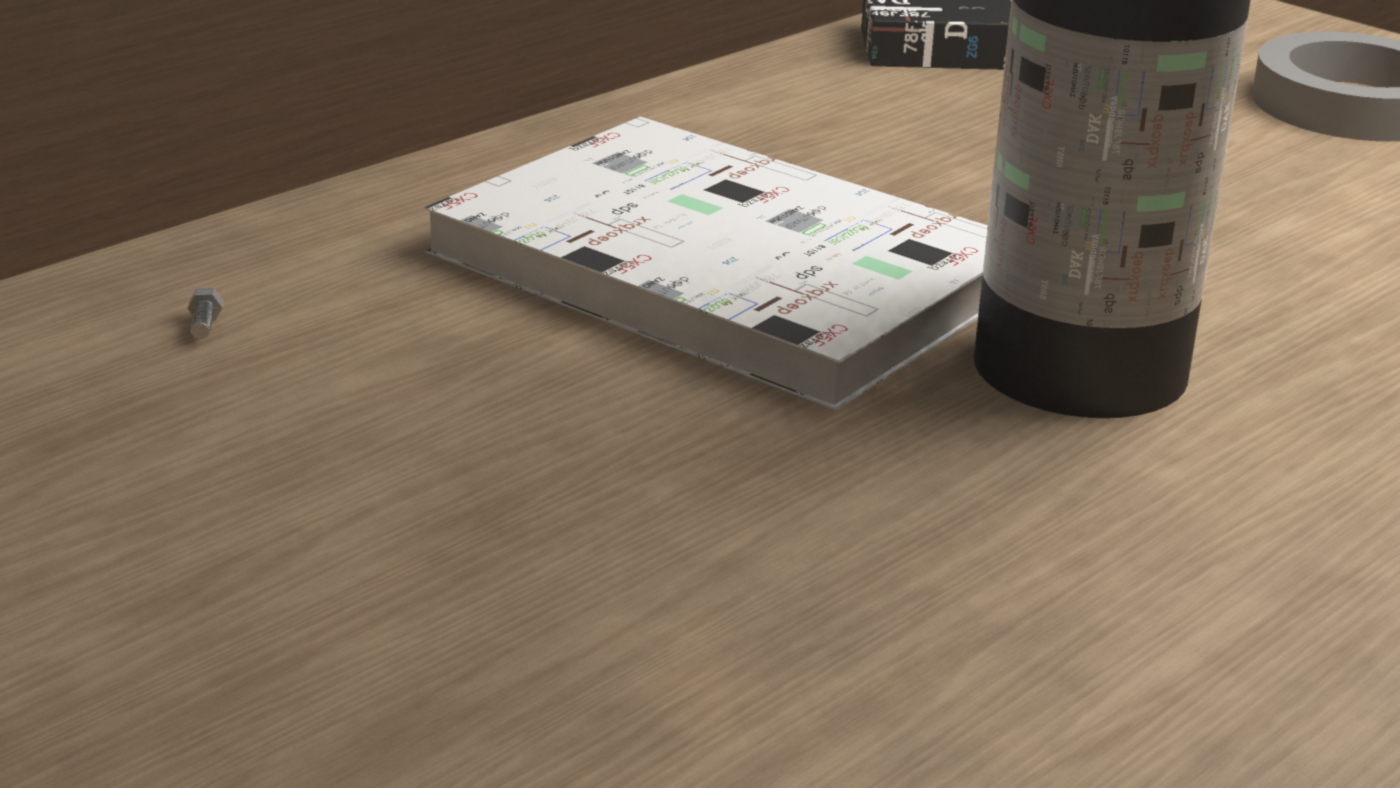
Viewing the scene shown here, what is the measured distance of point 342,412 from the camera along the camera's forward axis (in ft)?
2.65

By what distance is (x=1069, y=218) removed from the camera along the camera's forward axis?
0.79 m

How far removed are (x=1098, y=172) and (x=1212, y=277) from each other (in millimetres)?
191

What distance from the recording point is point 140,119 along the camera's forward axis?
3.06 m

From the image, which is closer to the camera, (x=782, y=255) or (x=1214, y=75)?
(x=1214, y=75)

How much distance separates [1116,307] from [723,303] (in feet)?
0.52

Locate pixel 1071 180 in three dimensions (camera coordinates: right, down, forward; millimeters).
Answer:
(139, -80, 780)

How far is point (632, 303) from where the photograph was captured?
872mm

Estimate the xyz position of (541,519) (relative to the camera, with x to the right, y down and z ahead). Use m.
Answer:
(-0.057, 0.045, 0.743)

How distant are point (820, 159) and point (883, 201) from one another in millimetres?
109

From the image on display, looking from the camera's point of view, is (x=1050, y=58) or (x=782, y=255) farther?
(x=782, y=255)

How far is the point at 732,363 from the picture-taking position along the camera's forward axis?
84.9cm

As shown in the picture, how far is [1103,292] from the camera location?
796mm

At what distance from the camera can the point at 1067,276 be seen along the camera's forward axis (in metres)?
0.80

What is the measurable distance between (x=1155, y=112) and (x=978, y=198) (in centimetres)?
25.5

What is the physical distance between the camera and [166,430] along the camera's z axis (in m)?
0.79

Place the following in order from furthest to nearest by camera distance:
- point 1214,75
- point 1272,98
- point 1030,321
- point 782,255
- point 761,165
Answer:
point 1272,98 → point 761,165 → point 782,255 → point 1030,321 → point 1214,75
